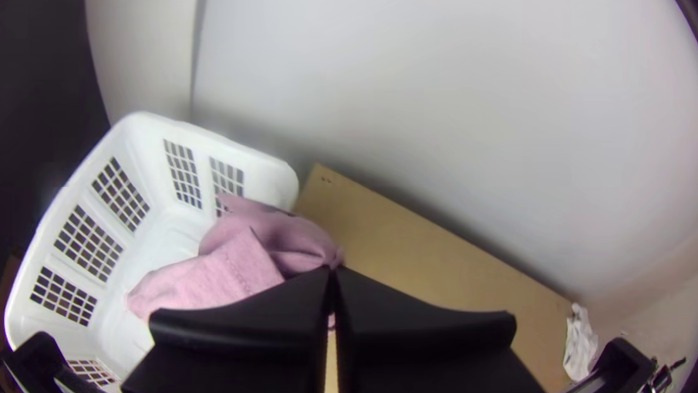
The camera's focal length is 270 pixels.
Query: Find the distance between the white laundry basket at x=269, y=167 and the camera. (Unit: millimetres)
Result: Estimated at 422 mm.
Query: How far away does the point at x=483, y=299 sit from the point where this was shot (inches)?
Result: Depth: 20.1 in.
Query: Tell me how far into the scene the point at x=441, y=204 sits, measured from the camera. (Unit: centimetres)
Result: Roughly 67.4 cm.
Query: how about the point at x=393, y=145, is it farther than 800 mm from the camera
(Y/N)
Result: N
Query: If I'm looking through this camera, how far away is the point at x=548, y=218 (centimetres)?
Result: Close to 58.9 cm.
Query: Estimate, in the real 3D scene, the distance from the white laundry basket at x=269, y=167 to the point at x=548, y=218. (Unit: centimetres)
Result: Estimated: 71.8 cm.
